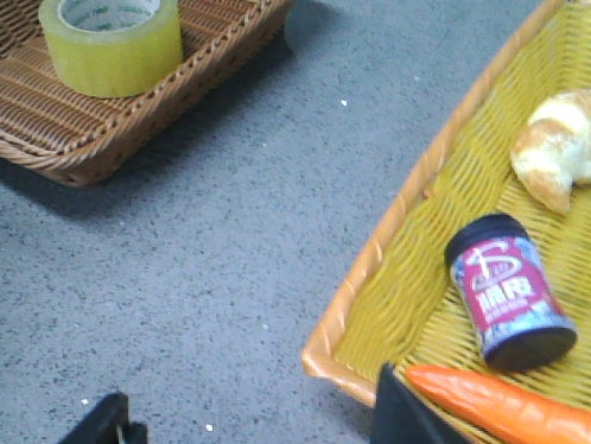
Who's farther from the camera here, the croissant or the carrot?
croissant
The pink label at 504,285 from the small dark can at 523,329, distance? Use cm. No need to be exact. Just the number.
3
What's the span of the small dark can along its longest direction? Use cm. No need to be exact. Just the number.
9
